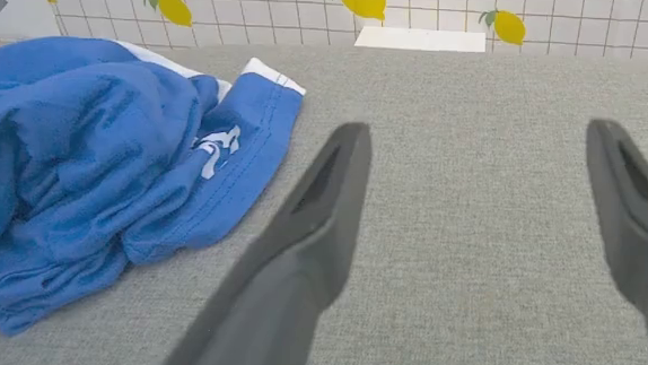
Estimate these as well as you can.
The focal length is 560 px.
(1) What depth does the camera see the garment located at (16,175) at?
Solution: 10.1 inches
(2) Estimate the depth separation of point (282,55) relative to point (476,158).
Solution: 5.7 inches
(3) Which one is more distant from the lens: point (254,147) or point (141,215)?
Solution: point (254,147)
